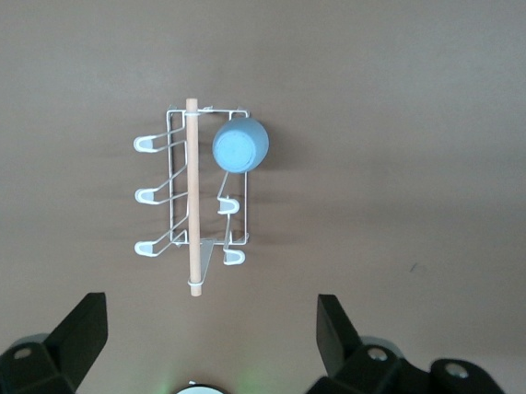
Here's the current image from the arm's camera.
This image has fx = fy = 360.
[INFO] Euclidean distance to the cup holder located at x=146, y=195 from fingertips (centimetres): 31.8
